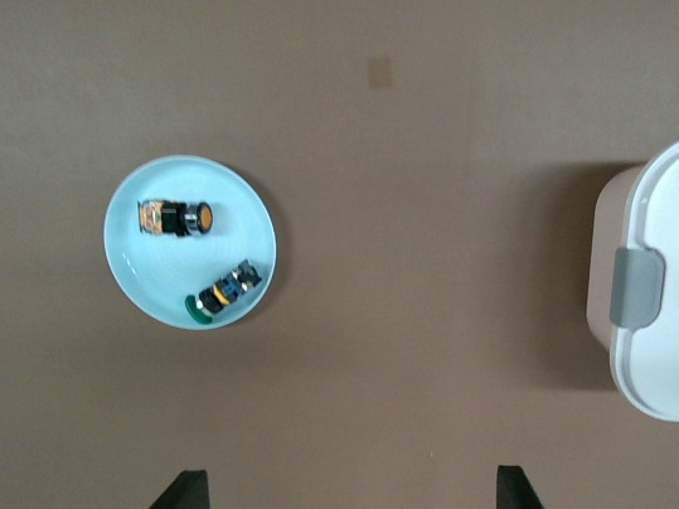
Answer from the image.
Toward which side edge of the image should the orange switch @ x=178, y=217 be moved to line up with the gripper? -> right
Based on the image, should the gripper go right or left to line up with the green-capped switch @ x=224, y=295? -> left
